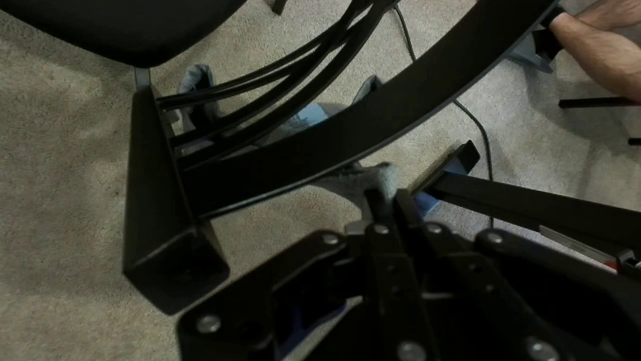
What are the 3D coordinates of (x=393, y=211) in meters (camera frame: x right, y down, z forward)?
(0.031, 0.013, 0.158)

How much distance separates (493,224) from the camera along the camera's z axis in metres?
1.343

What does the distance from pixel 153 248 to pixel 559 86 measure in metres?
1.573

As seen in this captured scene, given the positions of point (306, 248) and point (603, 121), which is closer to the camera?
point (306, 248)

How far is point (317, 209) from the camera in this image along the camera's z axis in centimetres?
109.6

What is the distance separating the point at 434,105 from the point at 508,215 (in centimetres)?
80.6

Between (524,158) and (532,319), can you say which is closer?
(532,319)

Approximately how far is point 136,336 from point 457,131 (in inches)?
44.76

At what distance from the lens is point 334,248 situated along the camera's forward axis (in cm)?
11.9

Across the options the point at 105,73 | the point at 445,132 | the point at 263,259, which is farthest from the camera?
the point at 445,132

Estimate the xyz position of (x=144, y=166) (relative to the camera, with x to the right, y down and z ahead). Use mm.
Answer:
(-86, -7, 177)

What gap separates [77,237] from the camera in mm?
895

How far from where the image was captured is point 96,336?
0.951m

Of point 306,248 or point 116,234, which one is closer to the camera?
point 306,248

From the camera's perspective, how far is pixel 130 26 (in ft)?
1.517

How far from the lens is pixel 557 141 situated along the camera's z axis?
1385 millimetres

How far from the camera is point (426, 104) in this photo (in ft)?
0.567

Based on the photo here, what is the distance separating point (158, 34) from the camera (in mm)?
480

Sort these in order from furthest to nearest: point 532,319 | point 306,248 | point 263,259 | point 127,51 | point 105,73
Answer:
point 263,259 > point 105,73 > point 127,51 > point 306,248 > point 532,319

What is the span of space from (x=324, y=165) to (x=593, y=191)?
5.713ft

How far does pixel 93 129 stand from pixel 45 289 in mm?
408

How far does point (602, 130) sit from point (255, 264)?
1.432m

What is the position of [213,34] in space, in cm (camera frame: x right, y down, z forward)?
(-27.5, -36.6, 91.8)
